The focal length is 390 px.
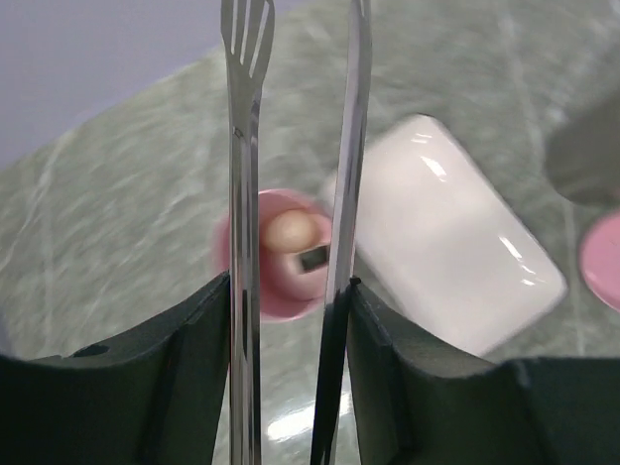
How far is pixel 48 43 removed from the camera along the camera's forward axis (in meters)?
0.393

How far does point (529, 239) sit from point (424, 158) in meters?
0.138

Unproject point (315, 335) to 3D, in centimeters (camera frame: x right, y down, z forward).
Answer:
(0.7, 12.2, 45.7)

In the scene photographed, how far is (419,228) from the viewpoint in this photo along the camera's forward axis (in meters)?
0.431

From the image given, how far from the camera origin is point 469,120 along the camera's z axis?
0.450 meters

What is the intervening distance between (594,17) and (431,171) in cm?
25.7

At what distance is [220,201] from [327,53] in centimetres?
22.6

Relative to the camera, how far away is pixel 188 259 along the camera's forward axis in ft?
1.585

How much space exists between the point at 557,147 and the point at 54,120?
613 millimetres

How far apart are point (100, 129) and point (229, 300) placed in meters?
0.483

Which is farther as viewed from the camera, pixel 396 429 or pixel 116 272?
pixel 116 272

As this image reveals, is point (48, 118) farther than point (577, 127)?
Yes

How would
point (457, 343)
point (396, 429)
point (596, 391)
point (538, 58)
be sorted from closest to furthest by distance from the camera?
point (596, 391) → point (396, 429) → point (457, 343) → point (538, 58)

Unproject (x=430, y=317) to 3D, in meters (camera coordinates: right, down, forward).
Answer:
(0.129, 0.092, 0.416)

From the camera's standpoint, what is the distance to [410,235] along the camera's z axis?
16.98 inches

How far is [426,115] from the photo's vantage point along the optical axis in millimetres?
427

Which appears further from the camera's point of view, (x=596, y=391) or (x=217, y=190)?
(x=217, y=190)

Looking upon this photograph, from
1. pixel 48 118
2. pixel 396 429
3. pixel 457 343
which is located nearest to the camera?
pixel 396 429

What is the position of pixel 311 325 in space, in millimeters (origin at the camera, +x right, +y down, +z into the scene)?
(2, 110, 458)

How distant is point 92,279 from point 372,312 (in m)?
0.498

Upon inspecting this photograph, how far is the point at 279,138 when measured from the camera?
0.478m

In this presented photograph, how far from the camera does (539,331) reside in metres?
0.425

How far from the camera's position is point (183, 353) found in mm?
84
